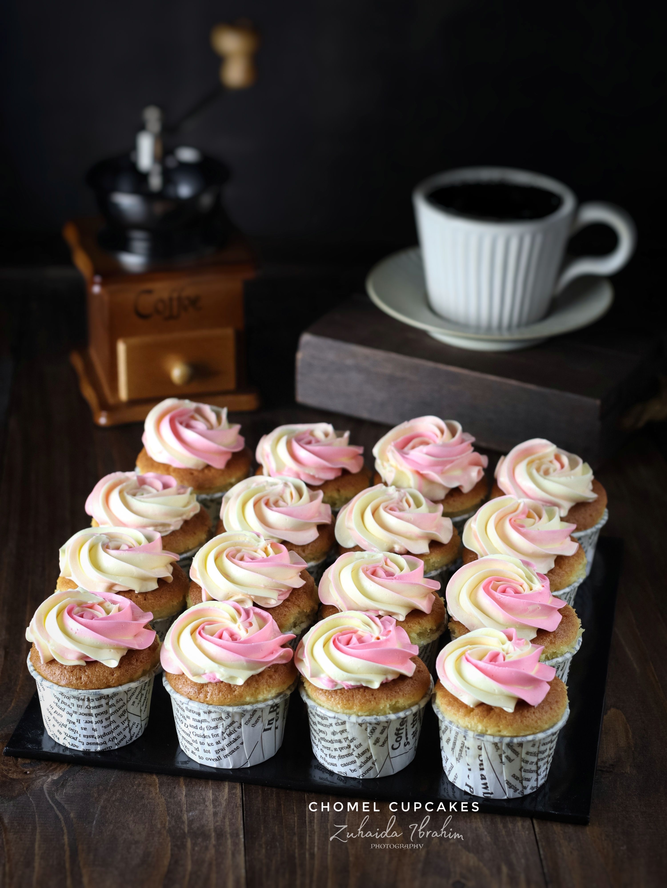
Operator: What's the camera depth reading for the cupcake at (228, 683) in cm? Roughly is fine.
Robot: 70 centimeters.
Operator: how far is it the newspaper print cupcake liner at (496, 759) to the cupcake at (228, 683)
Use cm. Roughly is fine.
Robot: 12 centimeters.
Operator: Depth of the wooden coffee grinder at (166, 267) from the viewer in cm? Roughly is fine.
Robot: 93 centimeters.
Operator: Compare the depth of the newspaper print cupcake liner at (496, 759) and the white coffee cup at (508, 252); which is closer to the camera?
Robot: The newspaper print cupcake liner.
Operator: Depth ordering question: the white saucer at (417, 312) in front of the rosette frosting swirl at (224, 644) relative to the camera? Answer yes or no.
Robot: No.
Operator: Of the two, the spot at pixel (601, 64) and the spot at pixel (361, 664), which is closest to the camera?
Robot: The spot at pixel (361, 664).
